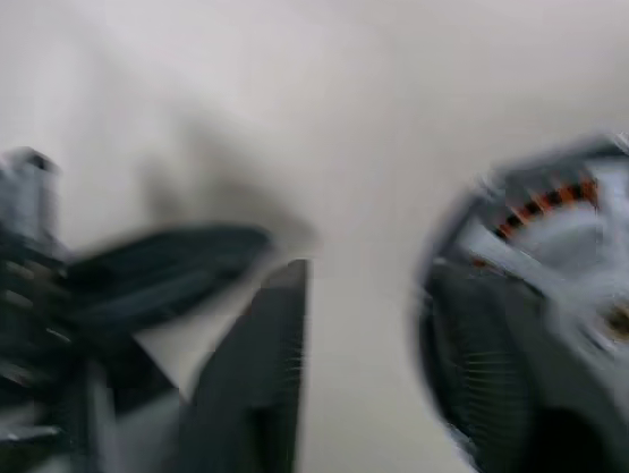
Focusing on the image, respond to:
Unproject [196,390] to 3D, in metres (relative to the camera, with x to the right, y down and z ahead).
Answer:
(-0.017, 0.022, 0.064)

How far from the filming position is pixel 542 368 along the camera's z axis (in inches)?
2.49

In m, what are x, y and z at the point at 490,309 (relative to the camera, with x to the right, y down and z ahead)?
(0.030, 0.012, 0.075)

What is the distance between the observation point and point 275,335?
70mm

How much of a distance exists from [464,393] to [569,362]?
1.8cm

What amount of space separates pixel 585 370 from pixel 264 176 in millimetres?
138

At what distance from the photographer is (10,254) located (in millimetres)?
136

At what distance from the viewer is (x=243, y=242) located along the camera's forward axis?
14.9 centimetres

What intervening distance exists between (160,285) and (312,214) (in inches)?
2.30

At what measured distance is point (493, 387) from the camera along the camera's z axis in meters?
0.07

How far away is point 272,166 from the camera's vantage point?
17.9 centimetres

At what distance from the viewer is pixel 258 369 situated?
0.210ft

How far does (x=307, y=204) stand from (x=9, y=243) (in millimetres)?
98

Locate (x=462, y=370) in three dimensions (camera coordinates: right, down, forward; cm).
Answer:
(2.5, 2.2, 7.5)

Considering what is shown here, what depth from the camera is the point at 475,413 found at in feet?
0.24

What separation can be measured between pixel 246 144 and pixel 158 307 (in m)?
0.08

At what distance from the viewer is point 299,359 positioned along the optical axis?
76mm
